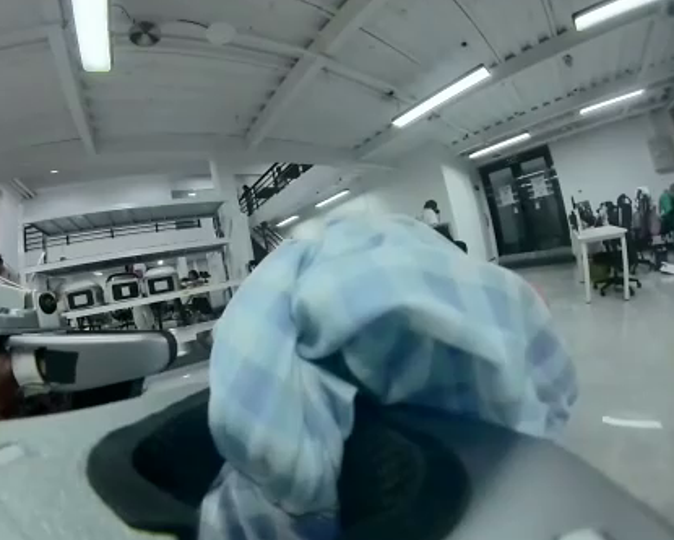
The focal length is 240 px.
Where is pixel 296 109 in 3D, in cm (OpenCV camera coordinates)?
(-42.6, -199.0, 269.8)

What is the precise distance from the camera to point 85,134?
4.556 feet

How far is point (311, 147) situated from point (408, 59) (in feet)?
6.509

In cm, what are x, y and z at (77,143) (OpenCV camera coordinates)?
(-281.6, -146.6, 158.7)

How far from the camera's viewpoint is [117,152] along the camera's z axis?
1.909 m

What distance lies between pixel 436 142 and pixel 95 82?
5265 mm

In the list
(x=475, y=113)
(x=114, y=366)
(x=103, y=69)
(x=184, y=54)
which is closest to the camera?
(x=114, y=366)

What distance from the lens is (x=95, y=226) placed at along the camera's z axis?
5.817 ft

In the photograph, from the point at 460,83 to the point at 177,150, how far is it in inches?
127.55

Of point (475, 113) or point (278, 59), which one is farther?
point (475, 113)

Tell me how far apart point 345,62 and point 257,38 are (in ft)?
3.338

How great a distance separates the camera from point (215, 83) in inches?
72.40

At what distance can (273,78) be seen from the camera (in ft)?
6.749

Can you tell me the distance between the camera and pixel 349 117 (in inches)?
125.72

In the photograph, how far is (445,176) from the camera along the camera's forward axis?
178.03 inches

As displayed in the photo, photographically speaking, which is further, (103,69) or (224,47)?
(224,47)

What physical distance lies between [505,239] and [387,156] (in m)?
3.211

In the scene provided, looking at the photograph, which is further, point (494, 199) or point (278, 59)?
point (494, 199)

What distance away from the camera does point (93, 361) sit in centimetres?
8.6

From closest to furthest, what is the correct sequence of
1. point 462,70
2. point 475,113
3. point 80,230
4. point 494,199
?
point 80,230
point 462,70
point 475,113
point 494,199

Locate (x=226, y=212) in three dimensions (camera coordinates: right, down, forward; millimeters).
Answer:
(-1274, -687, 2624)

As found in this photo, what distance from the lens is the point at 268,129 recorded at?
2.676m

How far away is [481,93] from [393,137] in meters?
1.477
